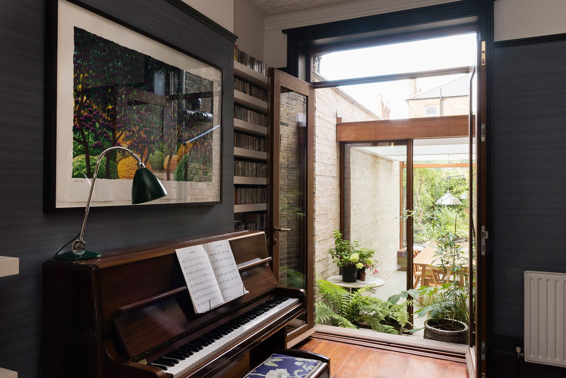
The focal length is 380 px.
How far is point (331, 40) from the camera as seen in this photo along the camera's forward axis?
346 centimetres

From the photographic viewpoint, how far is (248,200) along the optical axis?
3074 millimetres

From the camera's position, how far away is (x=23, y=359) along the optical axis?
1.39m

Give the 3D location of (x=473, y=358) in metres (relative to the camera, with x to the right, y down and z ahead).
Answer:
(1.38, 1.23, 2.74)

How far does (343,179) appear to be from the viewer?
17.2 ft

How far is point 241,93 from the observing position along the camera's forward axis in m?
2.86

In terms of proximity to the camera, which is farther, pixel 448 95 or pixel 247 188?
pixel 448 95

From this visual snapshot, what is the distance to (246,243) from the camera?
86.9 inches

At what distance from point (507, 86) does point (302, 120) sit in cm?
159

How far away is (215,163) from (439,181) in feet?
12.8

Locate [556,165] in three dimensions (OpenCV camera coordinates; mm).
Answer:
(1882, -164, 2607)

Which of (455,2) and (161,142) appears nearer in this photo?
(161,142)

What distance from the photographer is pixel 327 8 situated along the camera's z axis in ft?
10.9

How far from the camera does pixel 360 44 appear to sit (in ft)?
11.3

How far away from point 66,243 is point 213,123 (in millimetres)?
1196

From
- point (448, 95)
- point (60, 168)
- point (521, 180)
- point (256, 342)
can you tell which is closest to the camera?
point (60, 168)

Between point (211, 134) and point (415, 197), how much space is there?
11.0ft

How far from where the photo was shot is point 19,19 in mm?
1375

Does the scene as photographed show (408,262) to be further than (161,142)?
Yes

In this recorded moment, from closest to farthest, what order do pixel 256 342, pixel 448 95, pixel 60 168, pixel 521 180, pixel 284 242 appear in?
pixel 60 168 < pixel 256 342 < pixel 521 180 < pixel 284 242 < pixel 448 95

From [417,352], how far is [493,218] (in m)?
1.25

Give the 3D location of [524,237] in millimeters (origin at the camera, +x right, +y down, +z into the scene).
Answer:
(1700, 344, 2662)

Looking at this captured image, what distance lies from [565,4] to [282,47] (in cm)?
216
